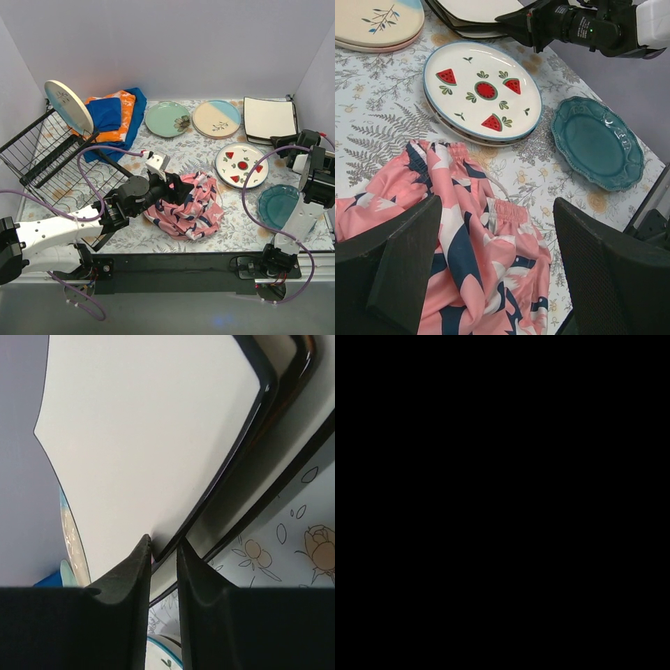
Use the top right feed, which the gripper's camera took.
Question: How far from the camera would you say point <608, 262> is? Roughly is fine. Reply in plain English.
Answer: Point <608, 262> is at a depth of 7 centimetres.

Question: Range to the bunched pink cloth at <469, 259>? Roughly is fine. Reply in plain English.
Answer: In this image, the depth of the bunched pink cloth at <469, 259> is roughly 23 centimetres.

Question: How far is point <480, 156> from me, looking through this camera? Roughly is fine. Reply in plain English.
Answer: In camera coordinates, point <480, 156> has a depth of 42 centimetres.

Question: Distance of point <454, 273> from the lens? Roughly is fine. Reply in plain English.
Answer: The z-distance from the camera to point <454, 273> is 22 centimetres.

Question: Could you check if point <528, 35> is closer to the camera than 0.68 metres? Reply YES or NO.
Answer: YES

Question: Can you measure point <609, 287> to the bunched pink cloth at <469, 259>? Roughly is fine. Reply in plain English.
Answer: The vector from point <609, 287> to the bunched pink cloth at <469, 259> has a length of 17 centimetres.

